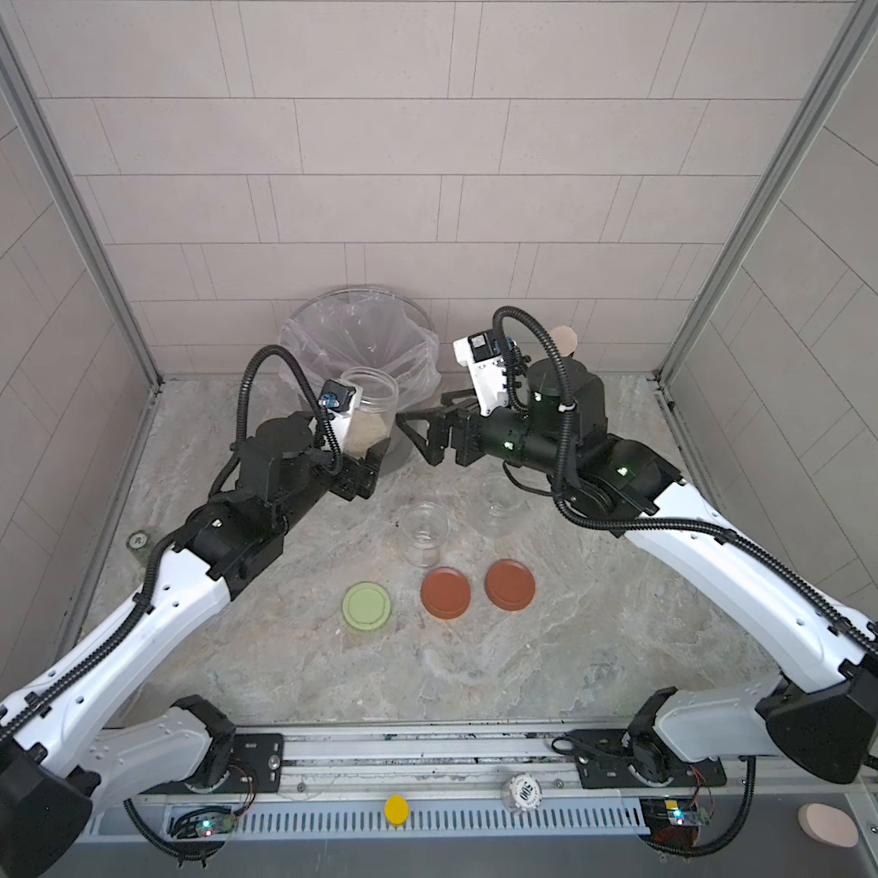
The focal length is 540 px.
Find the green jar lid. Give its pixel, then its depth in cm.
(365, 606), 87.8 cm
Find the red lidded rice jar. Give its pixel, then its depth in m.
(425, 529), 0.978 m
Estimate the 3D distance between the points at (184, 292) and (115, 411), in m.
0.28
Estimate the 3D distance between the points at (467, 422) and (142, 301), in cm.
83.1
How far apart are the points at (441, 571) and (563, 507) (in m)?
0.44
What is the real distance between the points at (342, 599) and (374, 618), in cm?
6.1
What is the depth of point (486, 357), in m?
0.58
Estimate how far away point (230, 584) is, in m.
0.50
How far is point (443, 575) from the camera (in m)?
0.91
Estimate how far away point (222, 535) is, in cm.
51.0
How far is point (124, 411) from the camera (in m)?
1.10
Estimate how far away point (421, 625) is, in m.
0.87
